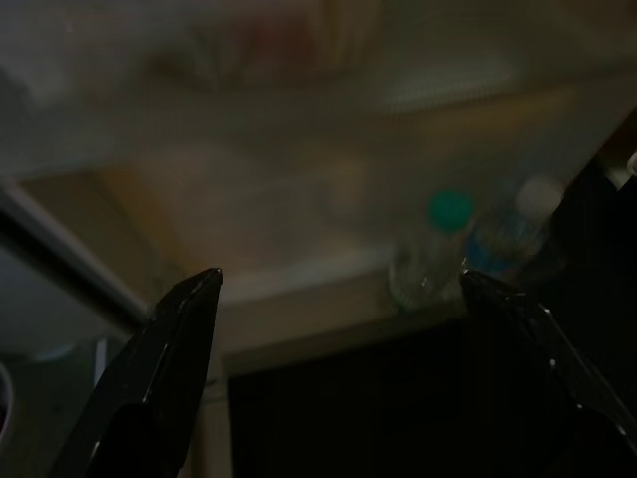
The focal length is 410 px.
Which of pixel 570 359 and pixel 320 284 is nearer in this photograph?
pixel 570 359

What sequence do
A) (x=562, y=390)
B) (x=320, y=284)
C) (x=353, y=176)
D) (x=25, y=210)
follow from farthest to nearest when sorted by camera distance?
(x=320, y=284), (x=353, y=176), (x=25, y=210), (x=562, y=390)

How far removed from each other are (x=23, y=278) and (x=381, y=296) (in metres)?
0.34

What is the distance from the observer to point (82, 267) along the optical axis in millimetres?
319

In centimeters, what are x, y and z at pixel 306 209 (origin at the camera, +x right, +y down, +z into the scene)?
(-1.3, -2.5, 36.5)

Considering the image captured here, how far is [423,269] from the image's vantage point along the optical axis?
14.57 inches

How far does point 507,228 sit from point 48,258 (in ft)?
1.24

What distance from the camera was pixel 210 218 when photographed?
34.5 cm

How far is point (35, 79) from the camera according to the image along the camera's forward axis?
0.377ft

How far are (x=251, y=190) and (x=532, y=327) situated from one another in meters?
0.27

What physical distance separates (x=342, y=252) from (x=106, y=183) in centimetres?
24.1

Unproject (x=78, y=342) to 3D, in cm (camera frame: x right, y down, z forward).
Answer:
(-27.9, 12.0, 46.3)

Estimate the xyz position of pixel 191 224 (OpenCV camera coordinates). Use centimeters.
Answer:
(-11.0, -1.1, 34.6)

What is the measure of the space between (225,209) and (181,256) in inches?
3.12

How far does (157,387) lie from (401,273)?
1.087 feet

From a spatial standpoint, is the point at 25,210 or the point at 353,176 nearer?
the point at 25,210

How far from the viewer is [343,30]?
0.429 feet

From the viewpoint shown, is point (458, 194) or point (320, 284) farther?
point (320, 284)

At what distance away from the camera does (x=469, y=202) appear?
285mm

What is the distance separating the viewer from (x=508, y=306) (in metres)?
0.09

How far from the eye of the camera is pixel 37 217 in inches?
9.99

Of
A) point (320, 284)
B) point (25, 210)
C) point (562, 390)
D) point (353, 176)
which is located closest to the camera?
point (562, 390)

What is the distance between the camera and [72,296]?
381 mm
